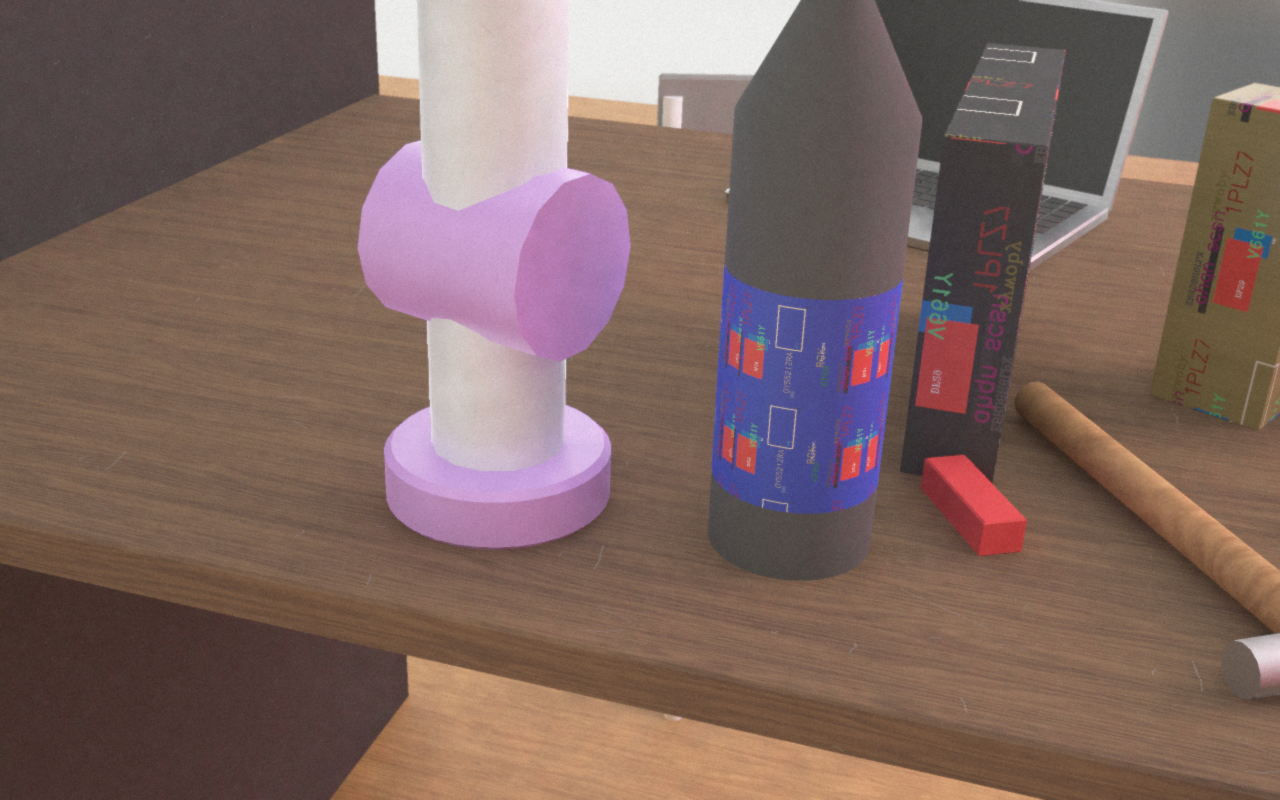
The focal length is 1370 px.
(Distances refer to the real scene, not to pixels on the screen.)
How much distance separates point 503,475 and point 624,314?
327 millimetres

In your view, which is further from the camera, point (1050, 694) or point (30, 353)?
point (30, 353)

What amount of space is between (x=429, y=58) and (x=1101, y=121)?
0.828 metres

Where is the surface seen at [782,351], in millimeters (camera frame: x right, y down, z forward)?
(68, -23, 655)

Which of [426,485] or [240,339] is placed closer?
[426,485]

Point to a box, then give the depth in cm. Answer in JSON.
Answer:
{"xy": [981, 256], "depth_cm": 75.0}

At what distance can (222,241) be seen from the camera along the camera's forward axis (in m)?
1.146

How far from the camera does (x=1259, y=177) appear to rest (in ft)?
2.746

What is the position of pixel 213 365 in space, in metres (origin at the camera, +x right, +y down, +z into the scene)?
(-0.287, -0.023, 0.922)

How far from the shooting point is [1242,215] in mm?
851

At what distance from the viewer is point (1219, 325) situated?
34.70 inches

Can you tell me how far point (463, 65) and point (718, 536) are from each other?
10.75 inches

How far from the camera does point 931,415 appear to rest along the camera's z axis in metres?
0.796

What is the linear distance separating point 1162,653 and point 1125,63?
77.0 cm

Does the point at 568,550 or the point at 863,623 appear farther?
the point at 568,550

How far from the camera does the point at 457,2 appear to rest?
0.628 m

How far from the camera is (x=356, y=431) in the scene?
0.842 metres

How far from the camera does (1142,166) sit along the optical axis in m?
4.833
